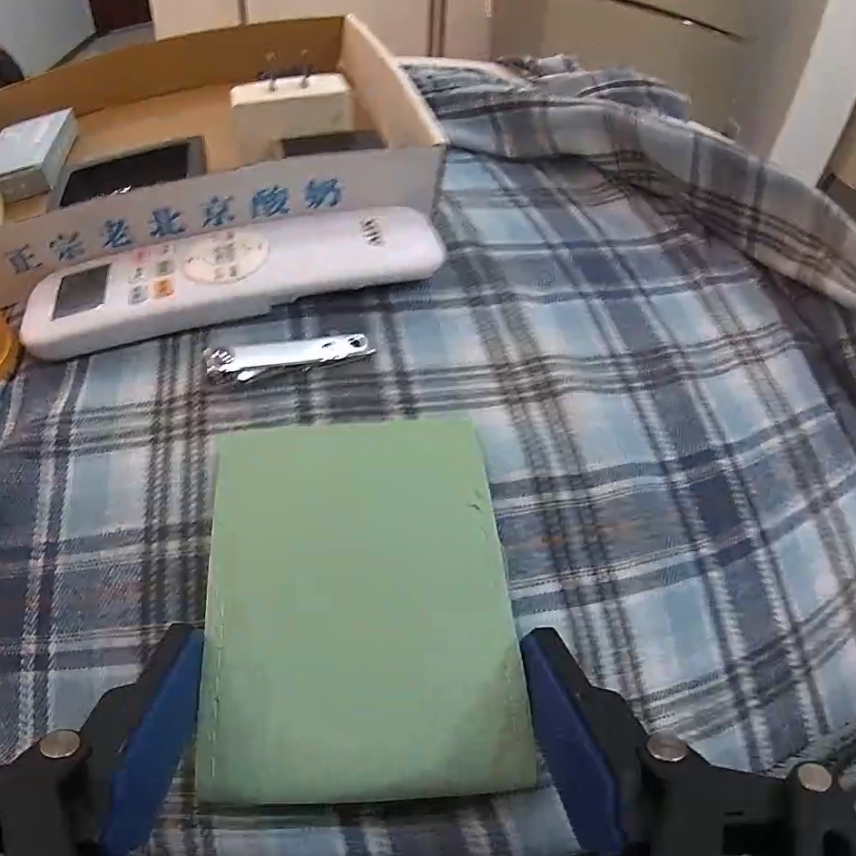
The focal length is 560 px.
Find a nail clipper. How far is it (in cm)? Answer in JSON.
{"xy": [292, 360], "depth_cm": 16.3}
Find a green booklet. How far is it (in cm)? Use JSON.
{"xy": [356, 592], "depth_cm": 12.3}
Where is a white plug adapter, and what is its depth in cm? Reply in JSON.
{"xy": [292, 111], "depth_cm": 17.3}
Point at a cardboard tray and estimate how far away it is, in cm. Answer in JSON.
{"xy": [406, 102], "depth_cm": 18.8}
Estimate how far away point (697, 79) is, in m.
0.828
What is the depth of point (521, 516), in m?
0.140
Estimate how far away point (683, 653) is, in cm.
12.1
